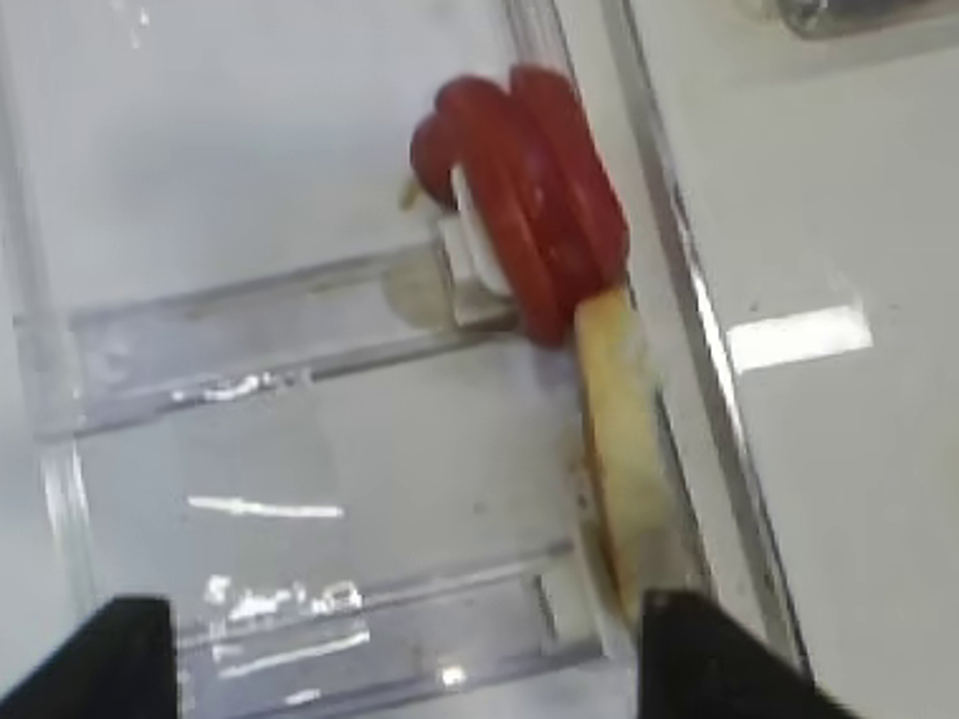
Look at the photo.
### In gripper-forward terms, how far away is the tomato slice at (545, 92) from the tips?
Approximately 240 millimetres.

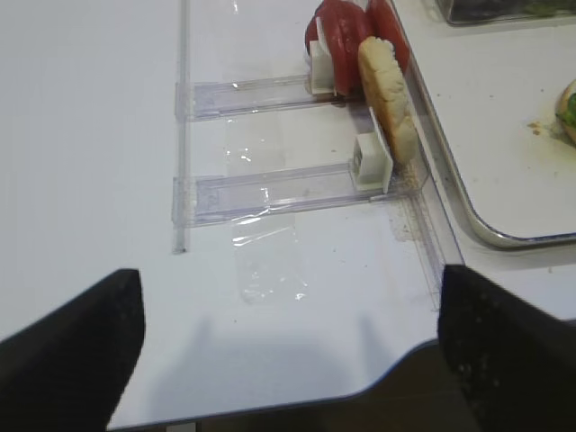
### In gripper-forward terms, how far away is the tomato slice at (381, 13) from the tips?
Approximately 261 millimetres.

